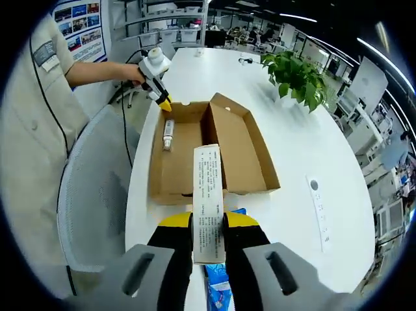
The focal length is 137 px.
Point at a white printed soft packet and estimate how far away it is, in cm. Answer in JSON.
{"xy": [208, 194], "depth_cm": 11.9}
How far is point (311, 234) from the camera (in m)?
0.273
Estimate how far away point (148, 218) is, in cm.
28.9
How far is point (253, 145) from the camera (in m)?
0.423
